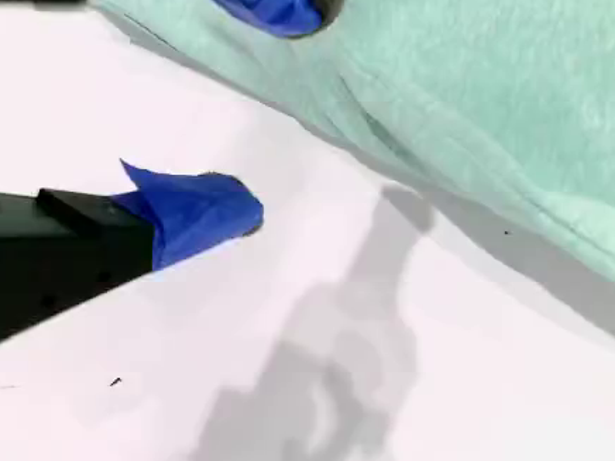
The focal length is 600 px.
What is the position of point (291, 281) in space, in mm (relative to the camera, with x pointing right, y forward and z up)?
(-4, 164, -15)

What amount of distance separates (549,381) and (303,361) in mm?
60

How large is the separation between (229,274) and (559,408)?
0.305 feet

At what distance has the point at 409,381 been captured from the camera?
0.466 ft

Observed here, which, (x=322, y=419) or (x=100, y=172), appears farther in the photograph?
(x=100, y=172)

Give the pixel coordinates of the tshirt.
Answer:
(531, 68)

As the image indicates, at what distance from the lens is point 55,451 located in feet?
0.659

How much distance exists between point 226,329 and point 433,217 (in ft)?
0.226

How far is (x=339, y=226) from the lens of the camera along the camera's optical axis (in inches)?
6.26

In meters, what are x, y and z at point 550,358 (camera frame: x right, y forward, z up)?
(0.050, 0.127, -0.029)

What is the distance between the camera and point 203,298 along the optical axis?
179 millimetres

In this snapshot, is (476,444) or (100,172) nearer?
(476,444)

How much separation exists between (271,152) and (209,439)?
9.0 centimetres

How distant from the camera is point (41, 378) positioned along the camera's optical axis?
0.211 metres

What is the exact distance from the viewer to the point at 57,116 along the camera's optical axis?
0.767 ft

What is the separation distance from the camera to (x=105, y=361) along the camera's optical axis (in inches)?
7.73

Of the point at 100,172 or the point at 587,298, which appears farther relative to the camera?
the point at 100,172

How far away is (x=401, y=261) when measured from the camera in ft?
0.487
